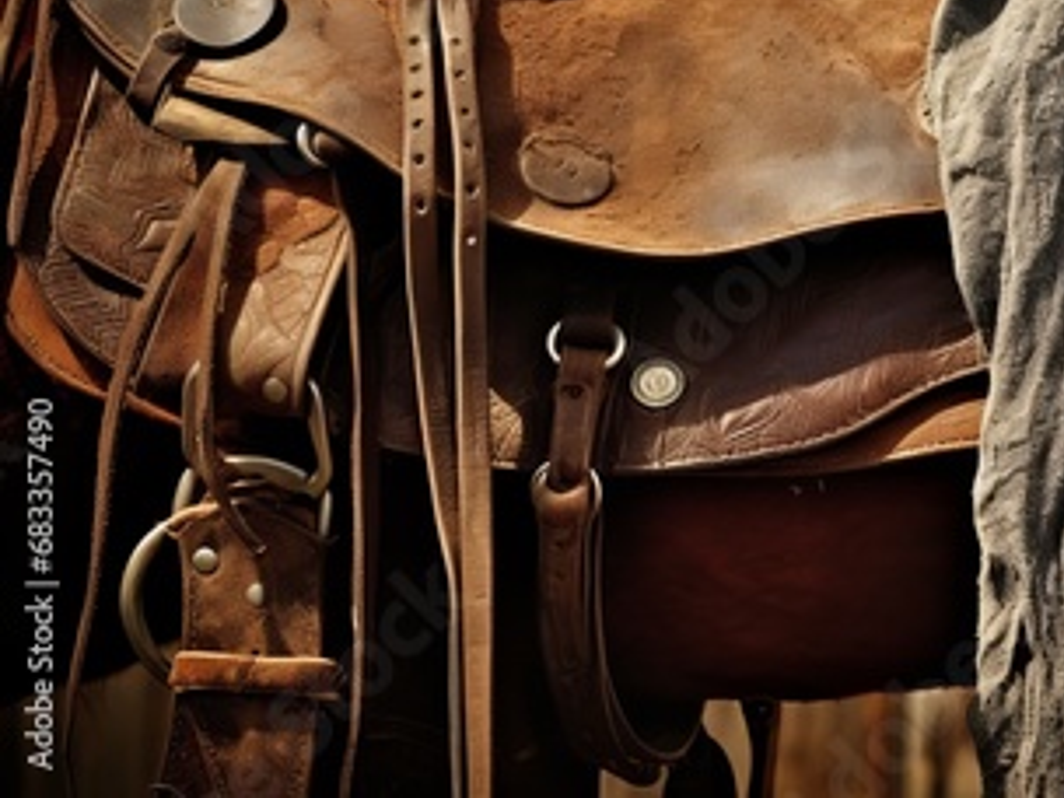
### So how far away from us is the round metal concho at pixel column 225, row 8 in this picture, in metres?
1.047 metres

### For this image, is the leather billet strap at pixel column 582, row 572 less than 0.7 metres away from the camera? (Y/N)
N

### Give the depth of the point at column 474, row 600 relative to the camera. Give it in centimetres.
97.4 centimetres

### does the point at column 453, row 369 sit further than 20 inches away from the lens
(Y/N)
Y

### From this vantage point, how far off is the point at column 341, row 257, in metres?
1.013 metres

